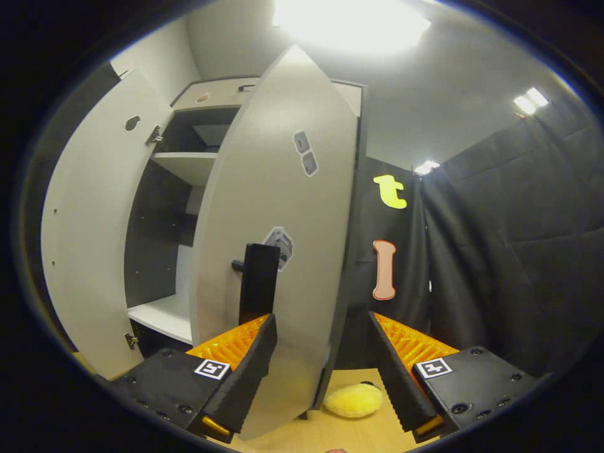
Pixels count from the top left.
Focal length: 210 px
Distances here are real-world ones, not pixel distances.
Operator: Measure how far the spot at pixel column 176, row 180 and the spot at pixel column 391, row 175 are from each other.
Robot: 1203 mm.
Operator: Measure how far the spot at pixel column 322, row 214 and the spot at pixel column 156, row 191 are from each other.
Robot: 528 mm.
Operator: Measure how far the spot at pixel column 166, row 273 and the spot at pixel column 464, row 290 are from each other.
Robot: 1236 mm.
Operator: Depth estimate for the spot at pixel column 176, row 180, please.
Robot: 593 mm.
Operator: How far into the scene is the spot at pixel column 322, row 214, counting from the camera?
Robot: 285 mm.
